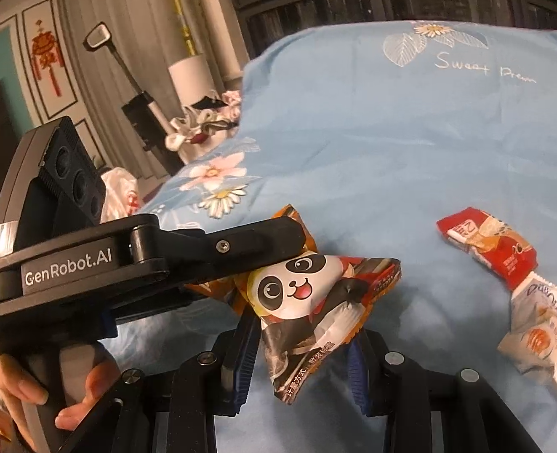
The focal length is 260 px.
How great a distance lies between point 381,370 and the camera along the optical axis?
0.221 ft

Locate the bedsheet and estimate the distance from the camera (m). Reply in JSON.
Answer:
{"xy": [385, 143], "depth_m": 0.304}

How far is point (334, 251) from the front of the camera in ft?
0.625

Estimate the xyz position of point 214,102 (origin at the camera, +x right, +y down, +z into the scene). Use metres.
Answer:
(-0.163, -0.311, 0.587)

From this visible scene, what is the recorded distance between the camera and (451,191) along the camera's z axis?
0.205m

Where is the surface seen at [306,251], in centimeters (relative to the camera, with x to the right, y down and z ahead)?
(1.2, 1.1, 11.5)

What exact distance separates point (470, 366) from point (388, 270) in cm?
7.7

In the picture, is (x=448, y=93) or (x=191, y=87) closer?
(x=448, y=93)

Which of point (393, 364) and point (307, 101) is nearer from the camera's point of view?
point (393, 364)

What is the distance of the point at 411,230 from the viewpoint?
0.185 meters

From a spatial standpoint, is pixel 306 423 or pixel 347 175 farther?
pixel 347 175

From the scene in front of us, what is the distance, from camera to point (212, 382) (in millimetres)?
68

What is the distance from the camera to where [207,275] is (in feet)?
0.304

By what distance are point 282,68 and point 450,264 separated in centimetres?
46.2

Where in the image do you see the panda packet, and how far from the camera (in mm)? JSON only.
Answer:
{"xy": [305, 299], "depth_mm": 94}

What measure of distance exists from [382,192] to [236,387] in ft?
0.702

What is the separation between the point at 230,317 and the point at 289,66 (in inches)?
18.17

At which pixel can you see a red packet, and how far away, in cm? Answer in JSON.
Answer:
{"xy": [490, 249], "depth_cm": 13.0}

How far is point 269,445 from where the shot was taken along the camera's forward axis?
9.6 centimetres

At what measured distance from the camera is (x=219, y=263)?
0.096 m

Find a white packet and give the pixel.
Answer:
(549,333)
